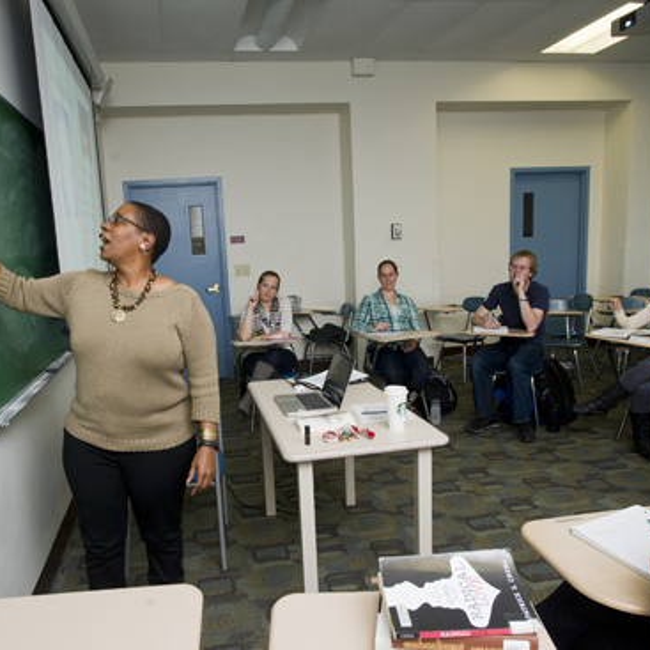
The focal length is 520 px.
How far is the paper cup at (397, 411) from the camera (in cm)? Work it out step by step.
Endpoints: (396, 384), (396, 431)
True span ≈ 17.7 cm
Span in pixels = 431 - 384 = 47 px
Depth = focal length * true span / span in pixels = 520 * 17.7 / 47 = 195.8 cm
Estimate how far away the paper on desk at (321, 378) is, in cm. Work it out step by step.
Endpoints: (299, 383), (365, 372)
True span ≈ 33.4 cm
Span in pixels = sqrt((365 - 299)^2 + (383 - 372)^2) = 67 px
Depth = focal length * true span / span in pixels = 520 * 33.4 / 67 = 259.2 cm
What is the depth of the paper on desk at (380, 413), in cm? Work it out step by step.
Endpoints: (354, 416), (412, 412)
True span ≈ 23.4 cm
Span in pixels = sqrt((412 - 354)^2 + (416 - 412)^2) = 58 px
Depth = focal length * true span / span in pixels = 520 * 23.4 / 58 = 209.8 cm
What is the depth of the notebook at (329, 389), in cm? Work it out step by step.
Endpoints: (281, 411), (352, 359)
True span ≈ 38.5 cm
Span in pixels = sqrt((352 - 281)^2 + (411 - 359)^2) = 88 px
Depth = focal length * true span / span in pixels = 520 * 38.5 / 88 = 227.5 cm
